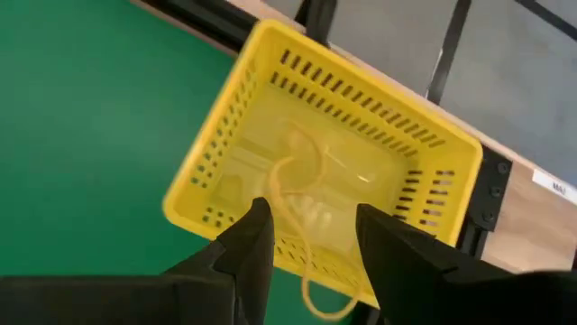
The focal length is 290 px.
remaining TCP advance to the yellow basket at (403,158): 0.111 m
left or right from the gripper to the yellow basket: Right
